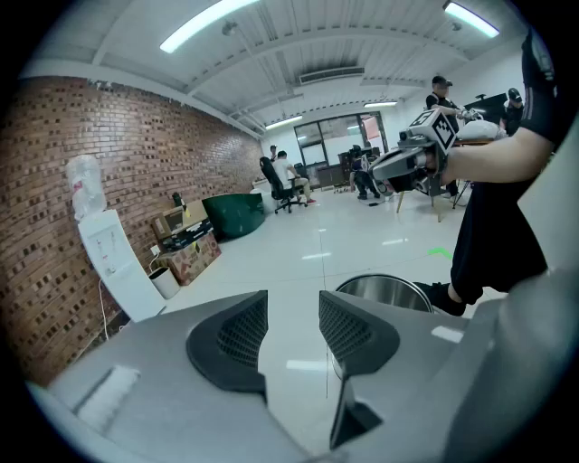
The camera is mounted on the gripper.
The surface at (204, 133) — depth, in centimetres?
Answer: 203 cm
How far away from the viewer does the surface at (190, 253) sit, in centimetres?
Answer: 116 cm
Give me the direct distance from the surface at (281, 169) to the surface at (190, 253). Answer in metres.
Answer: 2.12 m
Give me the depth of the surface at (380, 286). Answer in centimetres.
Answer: 34 cm
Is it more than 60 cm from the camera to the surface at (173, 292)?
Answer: yep
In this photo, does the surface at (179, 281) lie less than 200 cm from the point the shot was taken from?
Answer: yep
